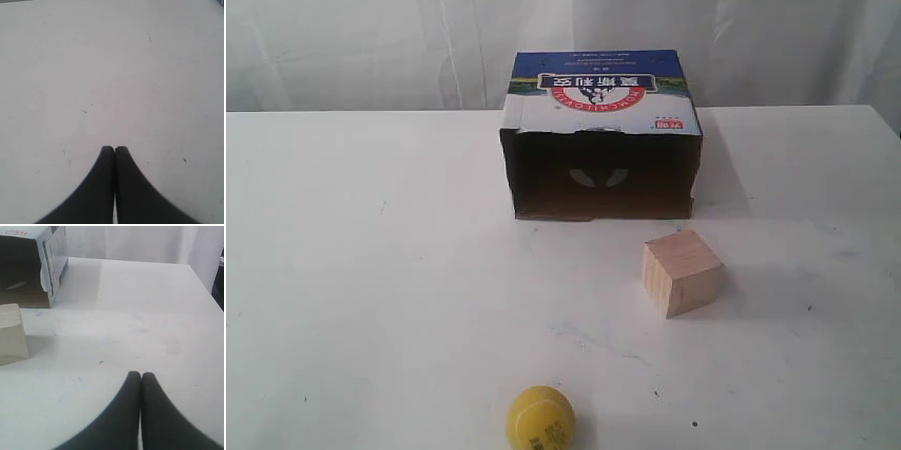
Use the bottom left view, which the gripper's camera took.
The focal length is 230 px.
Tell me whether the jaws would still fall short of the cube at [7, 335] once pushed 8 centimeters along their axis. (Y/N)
Y
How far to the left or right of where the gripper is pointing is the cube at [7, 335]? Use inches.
Just about 6.9 inches to the left.
